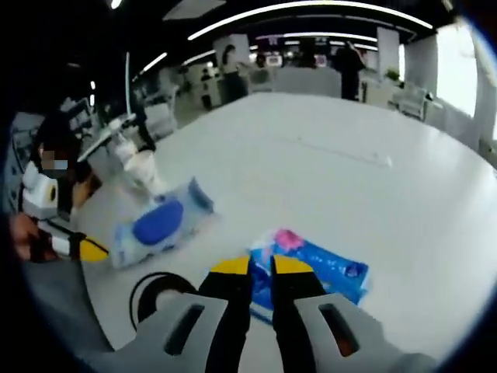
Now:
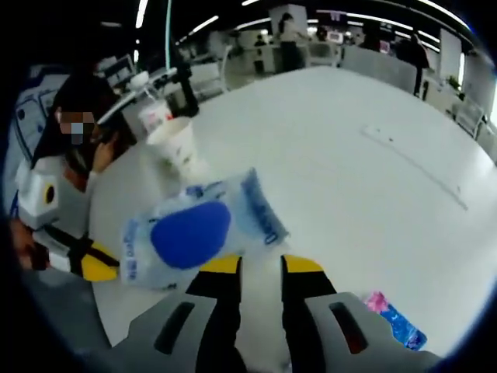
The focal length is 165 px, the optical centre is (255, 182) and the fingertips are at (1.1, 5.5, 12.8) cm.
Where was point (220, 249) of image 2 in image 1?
[178, 228]
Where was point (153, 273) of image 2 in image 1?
[136, 254]
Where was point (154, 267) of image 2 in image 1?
[137, 251]
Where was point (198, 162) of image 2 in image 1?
[160, 182]
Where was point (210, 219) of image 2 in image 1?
[170, 212]
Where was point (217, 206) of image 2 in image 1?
[174, 203]
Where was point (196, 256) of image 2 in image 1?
[163, 234]
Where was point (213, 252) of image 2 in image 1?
[174, 230]
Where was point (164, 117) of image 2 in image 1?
[133, 152]
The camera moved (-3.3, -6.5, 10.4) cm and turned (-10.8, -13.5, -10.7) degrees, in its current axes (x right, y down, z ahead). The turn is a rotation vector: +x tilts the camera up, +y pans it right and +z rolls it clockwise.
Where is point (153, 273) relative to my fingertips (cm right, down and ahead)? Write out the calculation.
Match in image 1: (136, 254)
Lens distortion: too large to triangulate
Estimated depth ≈ 14.1 cm
Right of the camera ≈ -11.7 cm
Down from the camera ≈ 10.4 cm
Offset = (right, down, depth) - fingertips = (-11.7, 10.4, 14.1) - (1.1, 5.5, 12.8) = (-12.8, 4.9, 1.3) cm
Would closing now pinch that exact spot? no
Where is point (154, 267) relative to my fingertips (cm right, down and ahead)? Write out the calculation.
Match in image 1: (137, 251)
Lens distortion: too large to triangulate
Estimated depth ≈ 14.7 cm
Right of the camera ≈ -11.9 cm
Down from the camera ≈ 10.0 cm
Offset = (right, down, depth) - fingertips = (-11.9, 10.0, 14.7) - (1.1, 5.5, 12.8) = (-13.0, 4.5, 1.9) cm
Would closing now pinch that exact spot? no
